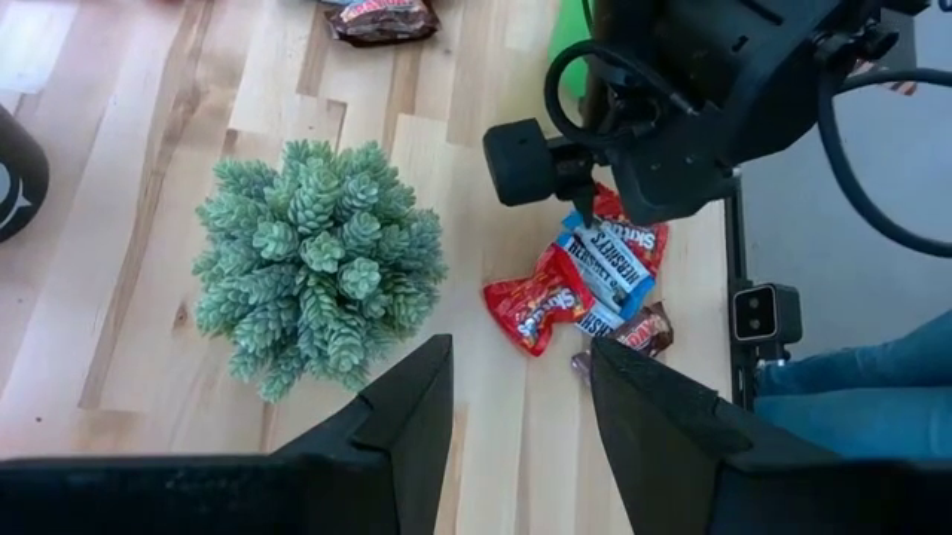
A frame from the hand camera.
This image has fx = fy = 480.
From the camera's point of view, does the plant need to move closer or farther to get to the brown candy bar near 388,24?
A) closer
B) farther
B
With the plant as the goal, is the required motion of the red candy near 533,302 to the left or to the right in the image?
A) right
B) left
B
How should the red candy near 533,302 be displaced, using the camera's left/right, up/down and forward/back directions, so that it sits where the brown candy bar near 388,24 is?
A) left: 12 centimetres, down: 24 centimetres and forward: 4 centimetres
B) right: 12 centimetres, up: 24 centimetres and forward: 4 centimetres
C) right: 12 centimetres, down: 24 centimetres and forward: 4 centimetres
D) left: 12 centimetres, up: 24 centimetres and forward: 4 centimetres
D
Using the plant as the anchor, which vertical direction in the image is the brown candy bar? Pick up or down.
A) up
B) down
A
